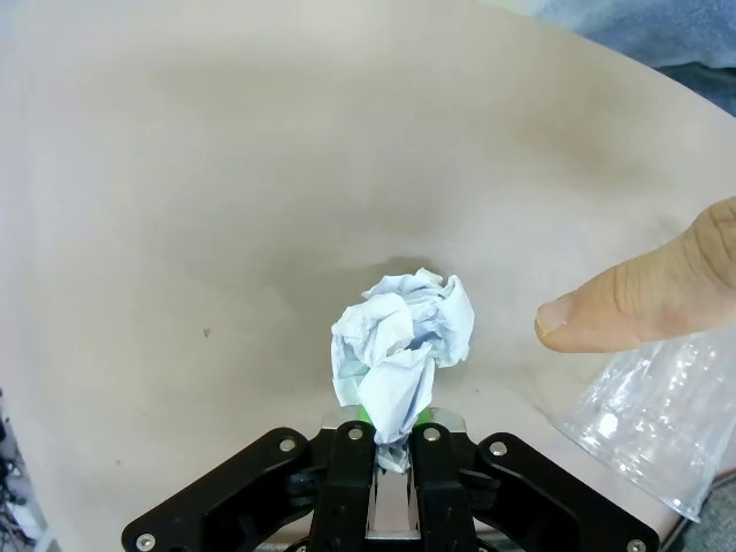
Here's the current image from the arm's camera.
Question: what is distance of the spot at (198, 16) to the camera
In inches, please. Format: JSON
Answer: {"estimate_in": 5.0}

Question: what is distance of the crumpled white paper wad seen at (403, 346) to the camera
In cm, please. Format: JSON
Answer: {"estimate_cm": 13.5}

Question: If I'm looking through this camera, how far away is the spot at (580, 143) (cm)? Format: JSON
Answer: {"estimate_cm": 15.3}

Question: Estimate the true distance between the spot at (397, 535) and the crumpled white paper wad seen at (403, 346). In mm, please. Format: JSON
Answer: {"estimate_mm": 67}

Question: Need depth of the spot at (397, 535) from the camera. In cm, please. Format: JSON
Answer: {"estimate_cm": 7.6}

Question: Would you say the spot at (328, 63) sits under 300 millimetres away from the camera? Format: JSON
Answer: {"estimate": true}

